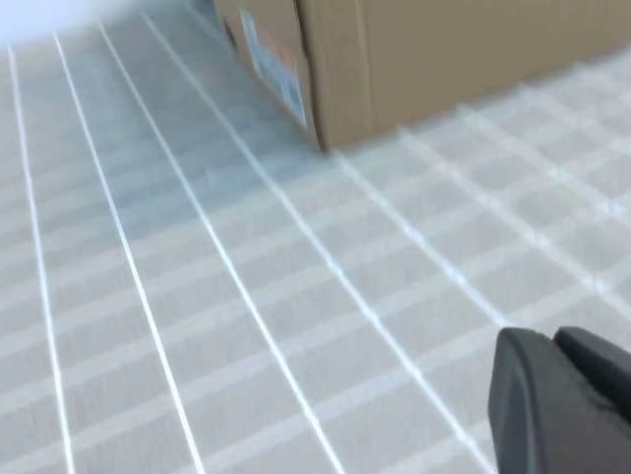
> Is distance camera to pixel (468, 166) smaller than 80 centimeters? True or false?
True
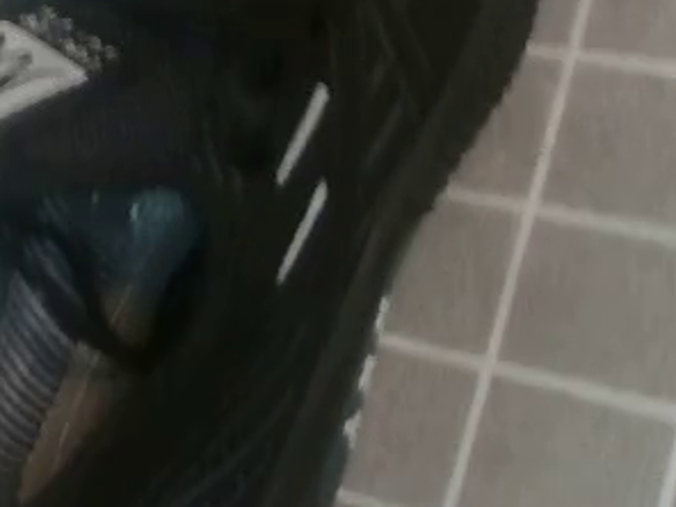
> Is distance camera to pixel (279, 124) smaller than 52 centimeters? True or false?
True
